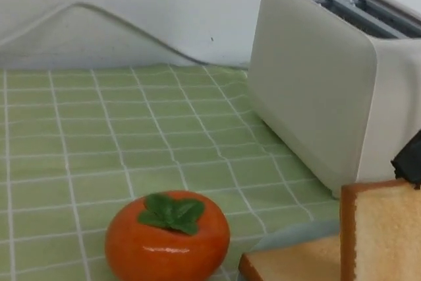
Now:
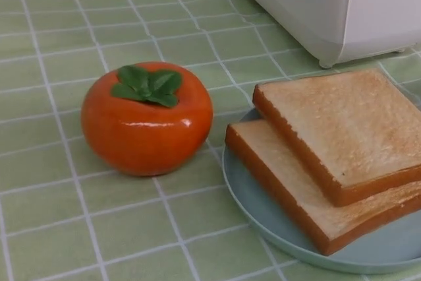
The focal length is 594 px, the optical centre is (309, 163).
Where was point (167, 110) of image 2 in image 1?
[188, 237]
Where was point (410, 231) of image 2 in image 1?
out of view
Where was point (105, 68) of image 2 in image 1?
[130, 191]
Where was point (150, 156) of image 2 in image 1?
[166, 279]
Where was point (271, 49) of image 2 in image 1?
[286, 179]
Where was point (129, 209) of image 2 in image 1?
out of view
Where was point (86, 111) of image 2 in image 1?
[111, 233]
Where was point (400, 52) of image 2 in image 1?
hidden
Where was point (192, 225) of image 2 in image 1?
out of view
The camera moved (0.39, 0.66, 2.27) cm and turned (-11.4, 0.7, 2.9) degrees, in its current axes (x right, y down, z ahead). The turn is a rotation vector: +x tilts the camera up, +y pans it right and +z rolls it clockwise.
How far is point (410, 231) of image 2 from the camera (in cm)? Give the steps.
Same point in image 1: out of view, so can't triangulate
Depth by eye ~ 40.5 cm
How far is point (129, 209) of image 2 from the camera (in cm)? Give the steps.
Same point in image 1: out of view, so can't triangulate
Depth by eye ~ 38.7 cm
